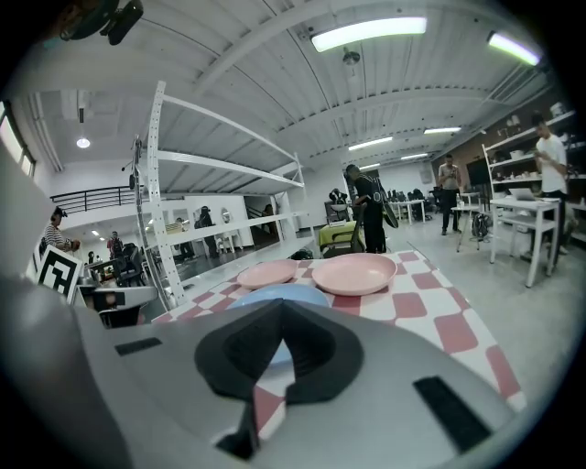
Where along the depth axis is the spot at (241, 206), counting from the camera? 13.5 feet.
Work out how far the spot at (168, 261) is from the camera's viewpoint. 1.6 feet.
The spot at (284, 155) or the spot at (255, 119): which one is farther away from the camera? The spot at (255, 119).
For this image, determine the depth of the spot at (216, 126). 2.9 feet.
